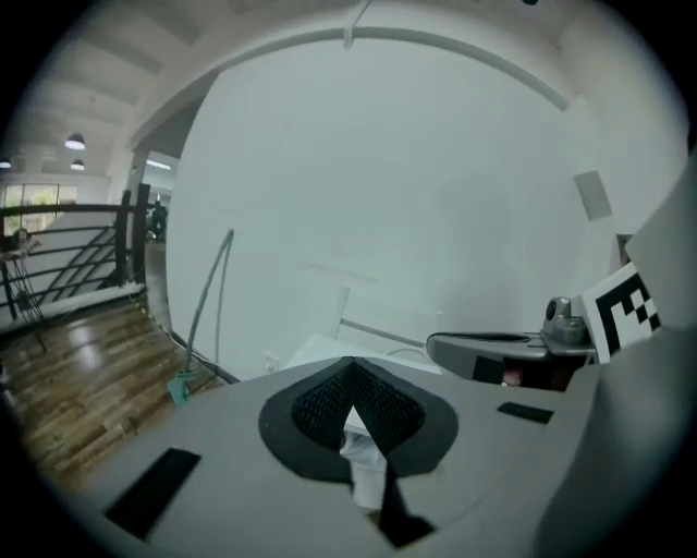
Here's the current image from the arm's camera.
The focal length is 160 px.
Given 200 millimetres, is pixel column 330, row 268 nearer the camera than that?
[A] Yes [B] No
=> B
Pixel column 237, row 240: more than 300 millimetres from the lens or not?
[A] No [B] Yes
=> B
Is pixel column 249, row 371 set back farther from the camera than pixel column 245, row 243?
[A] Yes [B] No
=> A
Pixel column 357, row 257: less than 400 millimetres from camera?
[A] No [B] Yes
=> A
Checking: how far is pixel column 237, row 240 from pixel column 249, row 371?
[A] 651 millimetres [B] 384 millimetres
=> A
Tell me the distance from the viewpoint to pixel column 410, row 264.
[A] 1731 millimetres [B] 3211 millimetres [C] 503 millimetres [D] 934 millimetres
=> C
